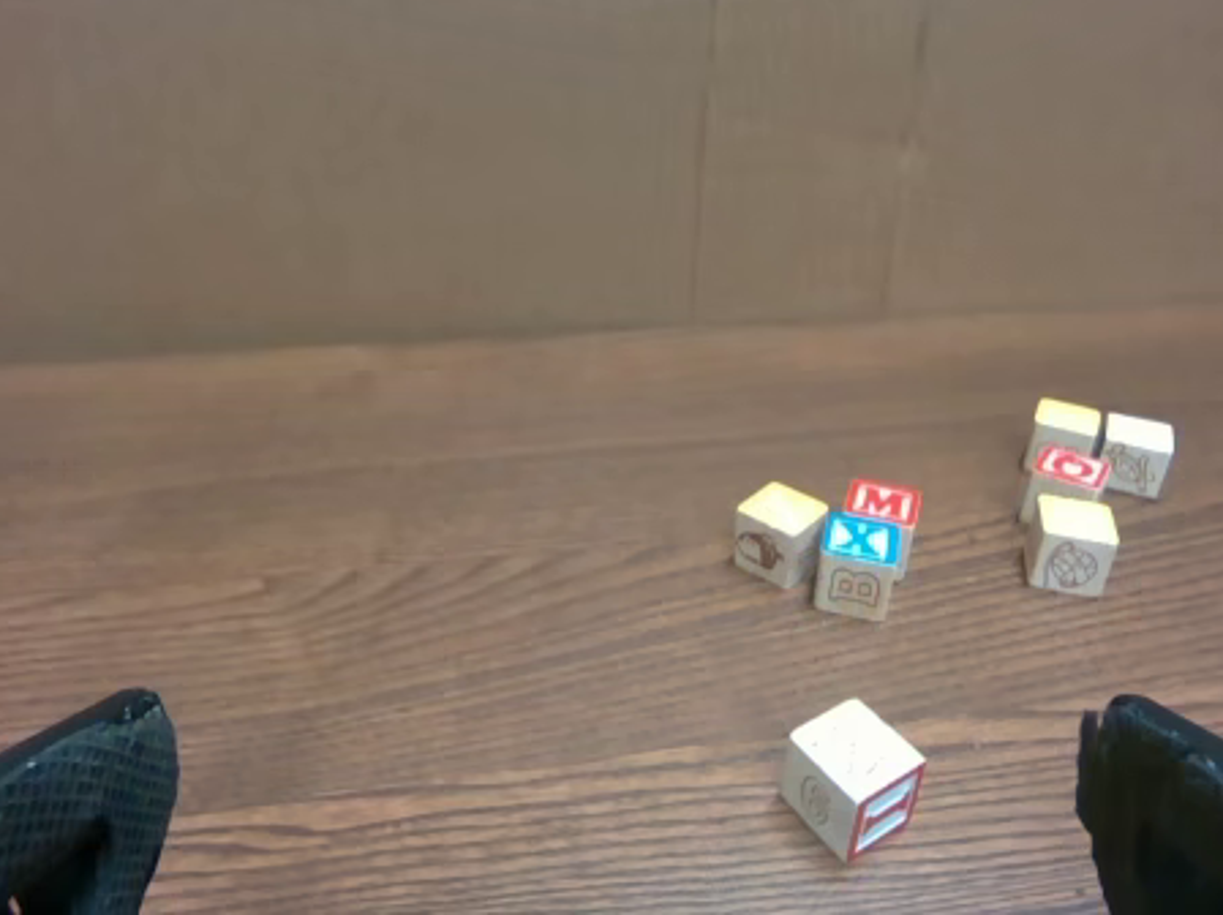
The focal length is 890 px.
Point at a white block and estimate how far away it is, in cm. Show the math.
Position in the image: (853, 772)
Edges: (798, 724), (904, 830)
Span in pixels = √((904 − 798)² + (830 − 724)²) = 150 px
Real span ≈ 4.7 cm
Distance from the camera = focal length × real span / span in pixels = 890 × 4.7 / 150 = 27.9 cm
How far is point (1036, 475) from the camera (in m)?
0.418
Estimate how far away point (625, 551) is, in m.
0.407
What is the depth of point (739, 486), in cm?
45.6
